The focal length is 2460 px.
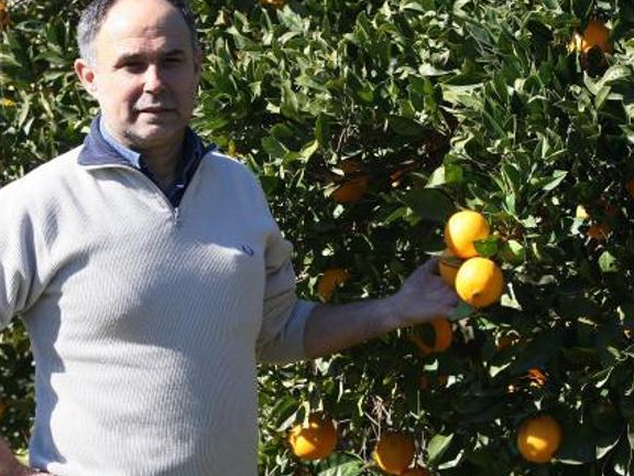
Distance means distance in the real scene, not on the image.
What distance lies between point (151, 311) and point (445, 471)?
1.30m

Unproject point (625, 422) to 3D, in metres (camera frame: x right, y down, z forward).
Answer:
(0.54, 0.32, 4.30)

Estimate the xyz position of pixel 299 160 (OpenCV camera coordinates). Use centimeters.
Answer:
(-3, -14, 448)

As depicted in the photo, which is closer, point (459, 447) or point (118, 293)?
point (118, 293)

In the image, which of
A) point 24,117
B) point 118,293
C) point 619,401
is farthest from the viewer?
point 24,117

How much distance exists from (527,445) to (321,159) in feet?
2.22

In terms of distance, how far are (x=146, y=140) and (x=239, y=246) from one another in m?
0.23

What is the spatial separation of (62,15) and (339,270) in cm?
171

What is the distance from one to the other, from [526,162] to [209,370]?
0.58 m

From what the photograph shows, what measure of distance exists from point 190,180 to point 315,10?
1464 millimetres

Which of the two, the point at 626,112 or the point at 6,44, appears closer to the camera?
the point at 626,112

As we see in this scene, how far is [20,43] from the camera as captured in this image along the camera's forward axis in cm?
586

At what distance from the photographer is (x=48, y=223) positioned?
11.9ft

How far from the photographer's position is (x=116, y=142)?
3764 millimetres

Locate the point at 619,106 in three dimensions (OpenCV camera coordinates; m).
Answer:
(0.49, -0.21, 4.00)

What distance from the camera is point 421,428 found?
16.2ft

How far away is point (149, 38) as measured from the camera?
374cm

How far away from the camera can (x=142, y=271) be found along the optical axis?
365 centimetres

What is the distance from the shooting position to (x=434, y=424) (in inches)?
195

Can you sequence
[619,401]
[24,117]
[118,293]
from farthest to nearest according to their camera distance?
[24,117] → [619,401] → [118,293]

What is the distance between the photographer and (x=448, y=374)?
4.61 metres

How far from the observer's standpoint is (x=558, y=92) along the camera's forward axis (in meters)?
4.00

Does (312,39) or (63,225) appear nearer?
(63,225)
